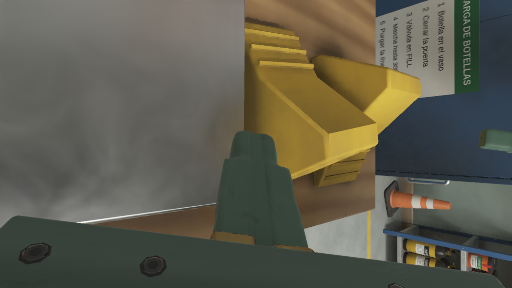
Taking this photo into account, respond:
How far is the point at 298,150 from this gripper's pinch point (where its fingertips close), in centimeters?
14.8

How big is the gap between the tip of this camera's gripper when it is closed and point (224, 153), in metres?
0.137

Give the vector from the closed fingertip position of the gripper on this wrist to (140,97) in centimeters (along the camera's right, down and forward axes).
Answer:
(-8.8, -3.9, 8.0)

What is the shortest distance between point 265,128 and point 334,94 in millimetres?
104

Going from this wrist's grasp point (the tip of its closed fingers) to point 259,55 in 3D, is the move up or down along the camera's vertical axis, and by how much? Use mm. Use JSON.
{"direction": "up", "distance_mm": 102}

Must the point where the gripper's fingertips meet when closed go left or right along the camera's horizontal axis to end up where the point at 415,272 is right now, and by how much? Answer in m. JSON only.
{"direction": "right", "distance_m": 0.039}

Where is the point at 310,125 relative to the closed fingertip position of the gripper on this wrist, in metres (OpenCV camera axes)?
(0.054, -0.020, 0.126)

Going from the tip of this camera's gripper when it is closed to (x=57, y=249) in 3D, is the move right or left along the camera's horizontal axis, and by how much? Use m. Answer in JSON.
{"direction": "left", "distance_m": 0.034}

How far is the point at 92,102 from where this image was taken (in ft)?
0.687

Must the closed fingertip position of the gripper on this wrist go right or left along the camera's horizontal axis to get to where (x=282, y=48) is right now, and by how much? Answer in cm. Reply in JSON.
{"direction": "right", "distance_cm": 3.5}

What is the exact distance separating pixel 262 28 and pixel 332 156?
186mm

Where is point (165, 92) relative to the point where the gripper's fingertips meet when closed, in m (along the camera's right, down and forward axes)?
(-0.073, -0.046, 0.094)

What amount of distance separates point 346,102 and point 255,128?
11.6 cm

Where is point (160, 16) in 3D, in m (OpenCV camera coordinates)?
(-0.079, -0.105, 0.244)

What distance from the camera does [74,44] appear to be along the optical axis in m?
0.202

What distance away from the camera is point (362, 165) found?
1.837ft

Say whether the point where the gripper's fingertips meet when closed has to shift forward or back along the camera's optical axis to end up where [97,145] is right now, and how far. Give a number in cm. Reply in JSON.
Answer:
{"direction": "forward", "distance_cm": 5.9}

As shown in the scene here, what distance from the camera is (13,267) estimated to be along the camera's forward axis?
0.050m

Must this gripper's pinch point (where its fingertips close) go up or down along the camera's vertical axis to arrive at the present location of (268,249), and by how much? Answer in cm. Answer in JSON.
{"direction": "down", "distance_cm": 2.0}

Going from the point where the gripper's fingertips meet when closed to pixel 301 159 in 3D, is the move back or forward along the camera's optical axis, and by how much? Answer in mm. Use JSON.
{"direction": "forward", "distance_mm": 139}
